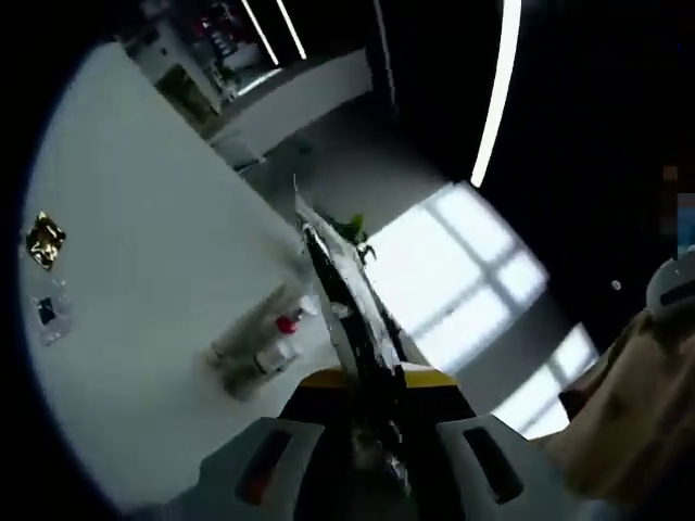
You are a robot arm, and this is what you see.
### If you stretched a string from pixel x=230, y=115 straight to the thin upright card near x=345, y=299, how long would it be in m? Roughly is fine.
2.9 metres

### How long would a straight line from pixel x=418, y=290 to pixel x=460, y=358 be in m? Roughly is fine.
0.8 metres

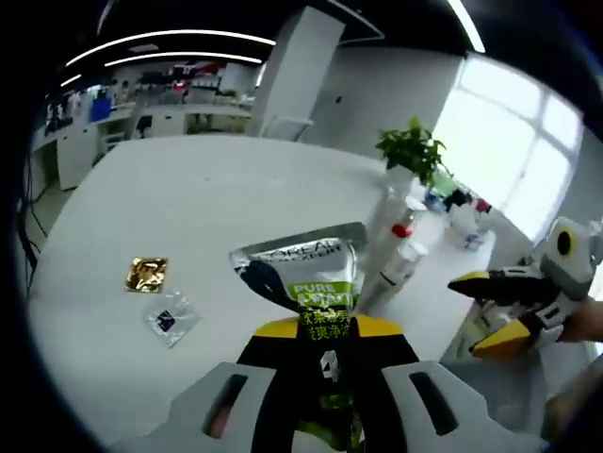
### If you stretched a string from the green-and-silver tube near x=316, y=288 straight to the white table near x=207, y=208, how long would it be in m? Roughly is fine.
0.4 metres

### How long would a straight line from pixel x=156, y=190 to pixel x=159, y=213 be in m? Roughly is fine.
0.1 metres

